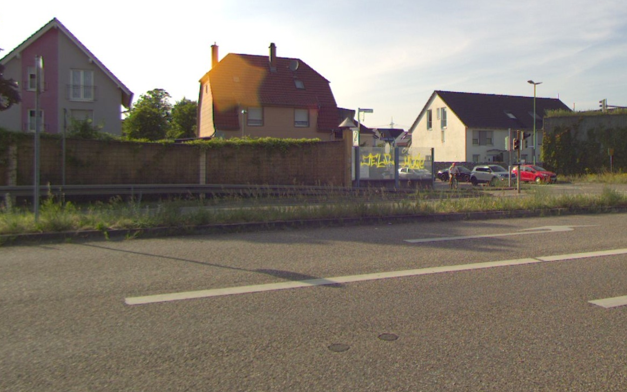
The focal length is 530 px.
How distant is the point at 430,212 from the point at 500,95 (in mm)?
60651

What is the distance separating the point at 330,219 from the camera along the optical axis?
10.3m

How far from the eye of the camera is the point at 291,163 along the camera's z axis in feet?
73.6

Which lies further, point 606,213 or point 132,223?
point 606,213

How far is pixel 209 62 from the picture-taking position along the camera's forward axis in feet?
146

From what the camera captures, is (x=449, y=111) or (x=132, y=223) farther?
(x=449, y=111)

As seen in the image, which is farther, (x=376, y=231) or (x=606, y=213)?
(x=606, y=213)

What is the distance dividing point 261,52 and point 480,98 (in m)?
30.3

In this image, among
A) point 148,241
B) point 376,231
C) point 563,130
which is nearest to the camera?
point 148,241

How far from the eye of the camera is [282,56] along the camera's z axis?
47951mm

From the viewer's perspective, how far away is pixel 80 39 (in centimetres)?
3846

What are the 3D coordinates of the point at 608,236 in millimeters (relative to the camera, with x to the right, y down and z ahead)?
(5062, 690, 8617)

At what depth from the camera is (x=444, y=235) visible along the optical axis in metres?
8.73

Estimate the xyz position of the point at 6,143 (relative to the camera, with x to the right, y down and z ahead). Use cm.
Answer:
(-999, -171, 1903)

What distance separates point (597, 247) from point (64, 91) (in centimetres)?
3850

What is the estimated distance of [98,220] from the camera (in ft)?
29.9

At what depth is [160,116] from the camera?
82.0 m

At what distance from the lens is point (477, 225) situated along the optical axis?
9825mm

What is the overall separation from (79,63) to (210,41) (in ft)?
34.3

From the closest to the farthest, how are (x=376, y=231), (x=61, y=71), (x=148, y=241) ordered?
1. (x=148, y=241)
2. (x=376, y=231)
3. (x=61, y=71)

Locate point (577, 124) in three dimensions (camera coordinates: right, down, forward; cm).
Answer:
(2686, -681, 5078)

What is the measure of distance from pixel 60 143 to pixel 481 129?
164 ft

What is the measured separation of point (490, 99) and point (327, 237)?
61.3m
